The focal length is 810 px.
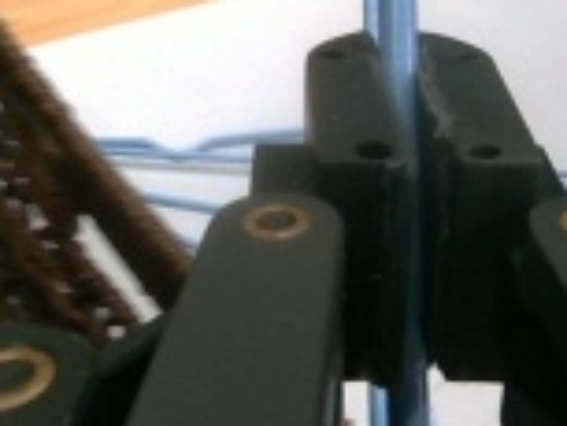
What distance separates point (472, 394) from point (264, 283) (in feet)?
1.00

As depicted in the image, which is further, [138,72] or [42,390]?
[138,72]

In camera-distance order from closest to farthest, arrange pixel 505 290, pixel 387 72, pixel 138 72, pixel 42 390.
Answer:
pixel 42 390 → pixel 505 290 → pixel 387 72 → pixel 138 72

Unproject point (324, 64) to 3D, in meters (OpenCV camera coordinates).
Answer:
(0.006, -0.020, 0.110)

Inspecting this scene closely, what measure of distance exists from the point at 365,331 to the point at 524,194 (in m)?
0.02

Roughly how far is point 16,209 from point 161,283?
0.10 m

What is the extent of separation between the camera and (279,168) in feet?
0.33

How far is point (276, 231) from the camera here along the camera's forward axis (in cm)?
7.9

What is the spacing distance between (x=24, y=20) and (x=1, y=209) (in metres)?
0.24

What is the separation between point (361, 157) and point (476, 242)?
16 millimetres

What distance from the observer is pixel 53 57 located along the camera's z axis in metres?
0.47

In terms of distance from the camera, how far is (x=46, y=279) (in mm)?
303

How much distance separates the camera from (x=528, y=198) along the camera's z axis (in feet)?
0.28

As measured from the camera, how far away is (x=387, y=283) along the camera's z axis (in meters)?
0.09

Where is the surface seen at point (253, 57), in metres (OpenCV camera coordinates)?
(-0.018, -0.099, 0.507)

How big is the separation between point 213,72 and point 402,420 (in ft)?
1.35

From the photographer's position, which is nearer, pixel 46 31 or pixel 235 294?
pixel 235 294

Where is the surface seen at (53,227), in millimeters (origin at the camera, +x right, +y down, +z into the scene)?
(-82, 5, 295)

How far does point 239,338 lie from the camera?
0.07m

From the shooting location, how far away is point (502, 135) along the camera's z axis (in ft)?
0.30

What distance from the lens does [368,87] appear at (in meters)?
0.10

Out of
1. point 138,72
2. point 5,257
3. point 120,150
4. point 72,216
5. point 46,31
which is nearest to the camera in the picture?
point 72,216

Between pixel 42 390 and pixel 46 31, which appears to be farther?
pixel 46 31
